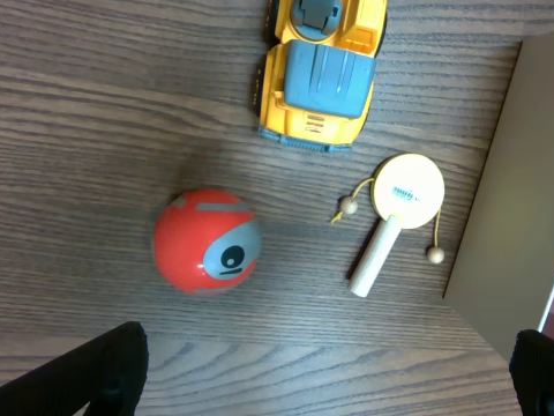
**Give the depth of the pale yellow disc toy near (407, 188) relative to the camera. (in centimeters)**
24.8 centimeters.

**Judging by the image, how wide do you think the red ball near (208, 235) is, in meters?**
0.053 meters.

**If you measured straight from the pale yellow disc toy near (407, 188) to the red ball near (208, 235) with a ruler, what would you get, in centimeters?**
13.0 centimeters.

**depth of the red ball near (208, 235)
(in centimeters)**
18.6 centimeters.

